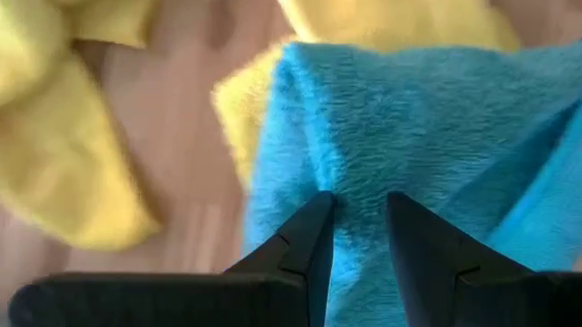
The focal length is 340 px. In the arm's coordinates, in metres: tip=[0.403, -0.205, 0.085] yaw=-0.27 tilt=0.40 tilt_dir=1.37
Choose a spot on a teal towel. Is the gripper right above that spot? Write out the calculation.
Teal towel: pixel (357, 169)
Where the gripper would land: (364, 209)
Gap right in the picture ≈ -0.003 m
Gap up in the picture ≈ 0.013 m
Picture right, in the arm's axes = (cos(yaw), sin(yaw)) = (cos(-0.27), sin(-0.27)) = (0.964, -0.267)
Picture up, in the arm's axes = (-sin(yaw), cos(yaw)) = (0.267, 0.964)
Move = gap right × picture right + gap up × picture up = -0.003 × (0.964, -0.267) + 0.013 × (0.267, 0.964) = (0.001, 0.013) m
Target = tip + move = (0.403, -0.205) + (0.001, 0.013) = (0.404, -0.192) m
Distance to move = √(0.001² + 0.013²) = 0.013 m
Lined up (within 0.02 m)? 0.013 < 0.02, so yes
